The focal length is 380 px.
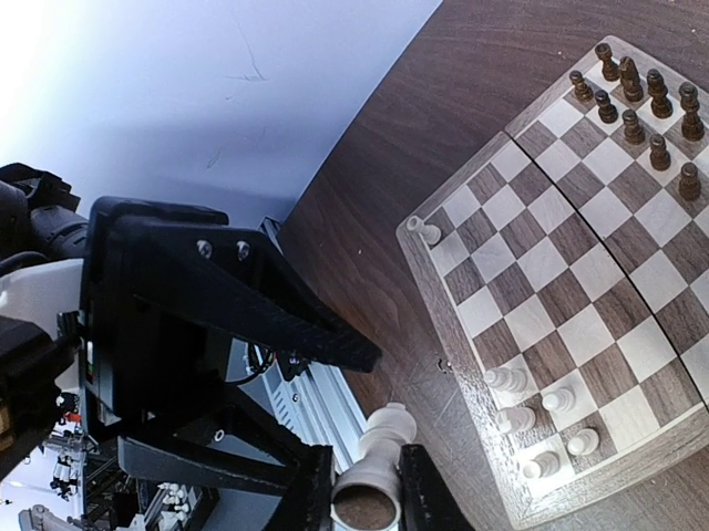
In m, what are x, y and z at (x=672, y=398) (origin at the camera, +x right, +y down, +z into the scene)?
(0.177, 0.077, 0.151)

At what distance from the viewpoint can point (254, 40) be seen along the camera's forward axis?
474mm

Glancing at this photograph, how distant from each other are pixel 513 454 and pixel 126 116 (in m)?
0.619

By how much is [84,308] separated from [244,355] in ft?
1.576

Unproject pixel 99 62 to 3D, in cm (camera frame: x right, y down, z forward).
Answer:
(-37.1, -28.5, 39.2)

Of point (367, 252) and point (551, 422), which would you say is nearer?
point (551, 422)

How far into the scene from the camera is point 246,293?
0.100 m

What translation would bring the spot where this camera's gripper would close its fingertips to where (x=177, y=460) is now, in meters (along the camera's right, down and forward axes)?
(-0.064, 0.013, 0.014)

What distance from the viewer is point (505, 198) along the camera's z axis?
0.283 meters

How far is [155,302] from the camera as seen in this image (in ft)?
0.320

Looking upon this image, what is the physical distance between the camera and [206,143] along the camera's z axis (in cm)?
53.9

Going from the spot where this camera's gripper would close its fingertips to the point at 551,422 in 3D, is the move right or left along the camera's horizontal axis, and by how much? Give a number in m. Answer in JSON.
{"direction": "right", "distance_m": 0.120}

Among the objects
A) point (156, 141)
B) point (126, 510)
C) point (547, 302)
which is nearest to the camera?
point (547, 302)

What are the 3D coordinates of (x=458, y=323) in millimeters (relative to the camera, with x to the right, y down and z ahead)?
(76, 47, 282)

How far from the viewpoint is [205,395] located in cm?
14.6

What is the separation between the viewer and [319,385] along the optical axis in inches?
16.26

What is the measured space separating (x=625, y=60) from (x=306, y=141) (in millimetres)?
494

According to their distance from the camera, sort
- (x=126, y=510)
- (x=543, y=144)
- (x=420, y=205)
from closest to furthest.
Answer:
(x=543, y=144), (x=420, y=205), (x=126, y=510)

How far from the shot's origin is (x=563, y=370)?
0.687 ft

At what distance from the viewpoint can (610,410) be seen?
0.581 feet

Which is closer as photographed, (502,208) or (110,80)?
(502,208)

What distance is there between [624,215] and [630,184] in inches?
0.93

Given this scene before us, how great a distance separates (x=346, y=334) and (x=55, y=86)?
0.580 meters

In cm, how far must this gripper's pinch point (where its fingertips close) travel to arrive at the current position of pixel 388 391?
25.8

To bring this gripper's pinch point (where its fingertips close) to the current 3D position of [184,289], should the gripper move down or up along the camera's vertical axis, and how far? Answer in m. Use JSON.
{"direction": "up", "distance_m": 0.047}

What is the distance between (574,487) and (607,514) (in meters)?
0.040
